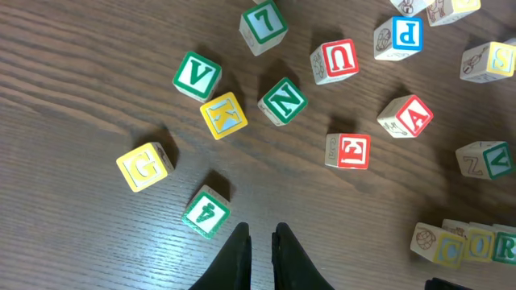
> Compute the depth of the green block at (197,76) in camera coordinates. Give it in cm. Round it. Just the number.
21
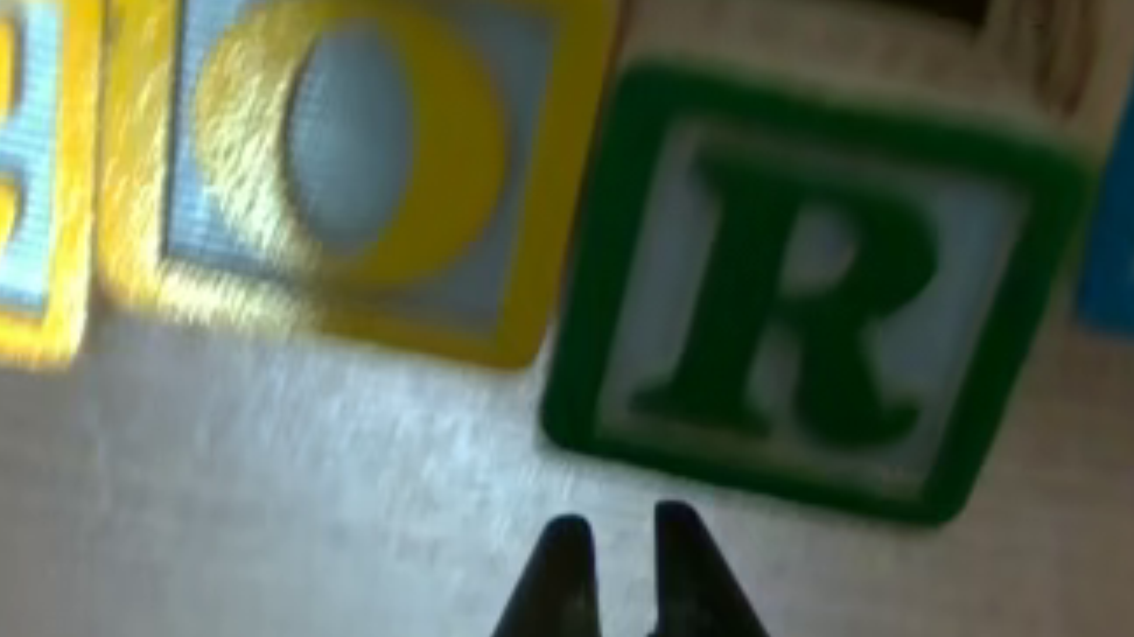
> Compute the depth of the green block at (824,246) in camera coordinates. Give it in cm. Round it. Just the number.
7
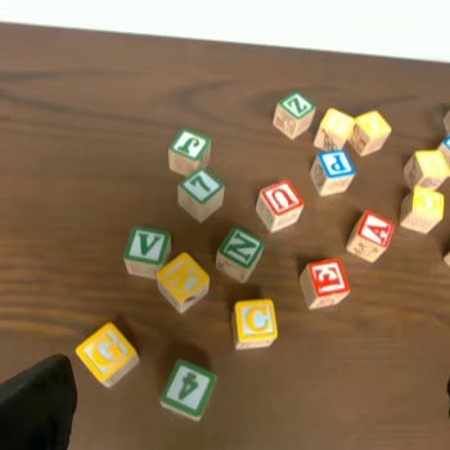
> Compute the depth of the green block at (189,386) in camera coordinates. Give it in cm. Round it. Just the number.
29
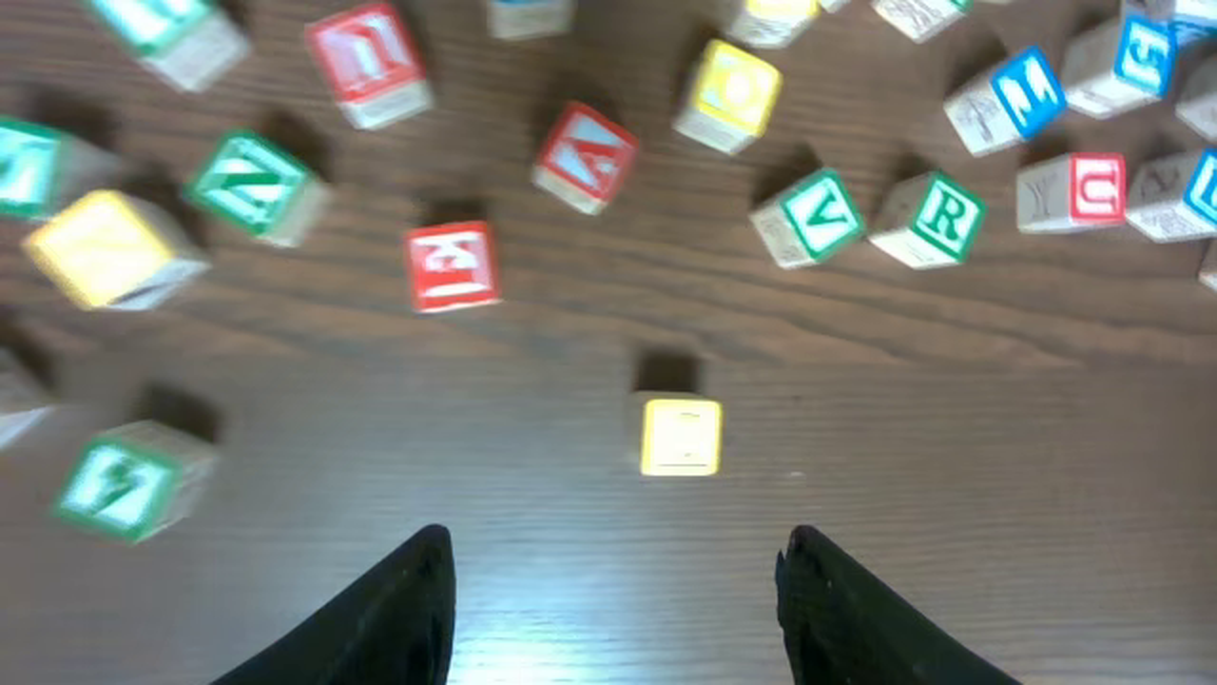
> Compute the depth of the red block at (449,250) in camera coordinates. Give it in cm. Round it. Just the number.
23
